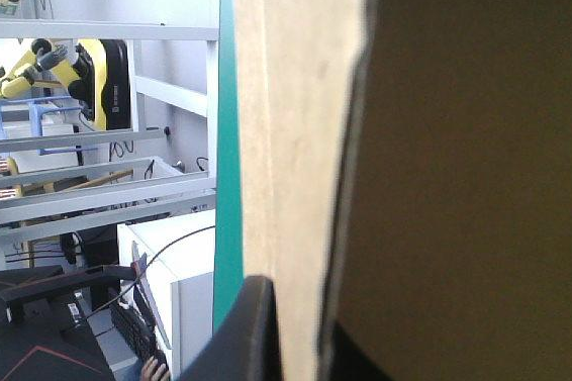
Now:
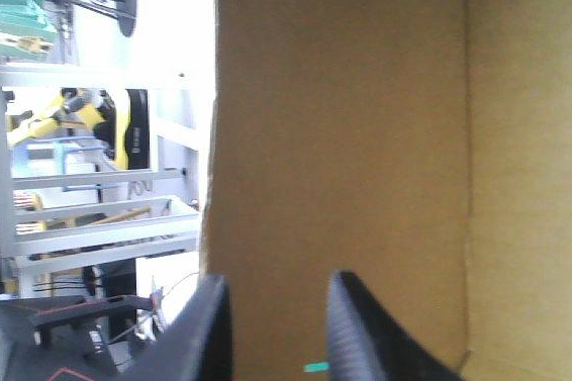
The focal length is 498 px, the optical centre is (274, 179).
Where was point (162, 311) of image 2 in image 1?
[146, 280]
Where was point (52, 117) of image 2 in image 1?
[22, 75]
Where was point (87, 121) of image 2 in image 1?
[62, 79]
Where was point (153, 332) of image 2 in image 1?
[135, 301]
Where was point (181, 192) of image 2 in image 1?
[164, 153]
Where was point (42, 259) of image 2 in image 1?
[18, 227]
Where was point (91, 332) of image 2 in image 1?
[69, 305]
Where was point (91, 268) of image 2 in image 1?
[71, 235]
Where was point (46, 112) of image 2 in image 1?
[17, 70]
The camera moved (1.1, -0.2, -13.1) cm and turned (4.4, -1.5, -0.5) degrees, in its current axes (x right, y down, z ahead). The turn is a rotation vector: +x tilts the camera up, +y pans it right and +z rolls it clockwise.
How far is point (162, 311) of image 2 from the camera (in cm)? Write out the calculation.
Match in image 1: (146, 280)
Lens distortion: small
Corrected for the turn = (146, 280) rotated by (-4.4, 1.5, 0.5) degrees = (157, 319)
Disparity in y = 319 - 311 = 8 px, too small to triangulate
Depth by eye ≈ 163.7 cm
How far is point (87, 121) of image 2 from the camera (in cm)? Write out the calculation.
Match in image 1: (62, 79)
Lens distortion: small
Corrected for the turn = (62, 79) rotated by (-4.4, 1.5, 0.5) degrees = (80, 117)
Disparity in x = 80 - 87 = -7 px, too small to triangulate
Depth by eye ≈ 331.3 cm
